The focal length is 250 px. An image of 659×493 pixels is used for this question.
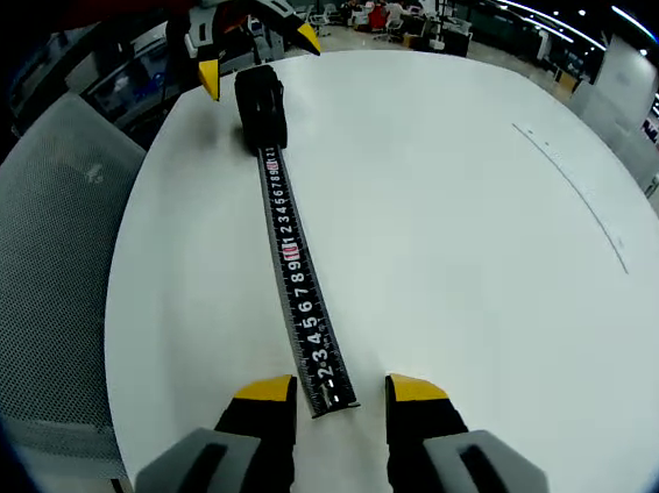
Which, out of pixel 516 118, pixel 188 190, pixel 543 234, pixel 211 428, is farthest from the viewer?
pixel 516 118

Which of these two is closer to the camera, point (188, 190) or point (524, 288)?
point (524, 288)

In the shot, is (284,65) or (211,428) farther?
(284,65)

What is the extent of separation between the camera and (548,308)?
0.445 ft

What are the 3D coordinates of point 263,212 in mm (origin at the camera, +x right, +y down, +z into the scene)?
(-55, -29, 200)

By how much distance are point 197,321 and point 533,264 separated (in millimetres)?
273

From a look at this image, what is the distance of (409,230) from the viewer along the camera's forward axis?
181 mm

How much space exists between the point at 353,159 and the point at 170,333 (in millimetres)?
220

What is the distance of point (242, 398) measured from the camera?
0.261ft

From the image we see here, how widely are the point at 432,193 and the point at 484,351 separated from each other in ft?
0.45

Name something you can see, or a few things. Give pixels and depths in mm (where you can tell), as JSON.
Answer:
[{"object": "mesh chair", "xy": [35, 265]}, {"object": "blade", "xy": [295, 281], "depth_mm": 151}]

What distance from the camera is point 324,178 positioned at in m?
0.22

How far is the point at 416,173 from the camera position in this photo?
216 mm

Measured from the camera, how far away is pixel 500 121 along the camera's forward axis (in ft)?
0.95

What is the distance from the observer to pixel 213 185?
0.23 metres

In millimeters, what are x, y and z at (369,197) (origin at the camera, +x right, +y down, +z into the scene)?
(33, -42, 201)

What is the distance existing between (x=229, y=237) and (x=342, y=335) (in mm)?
117

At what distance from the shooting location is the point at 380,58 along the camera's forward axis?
1.502ft
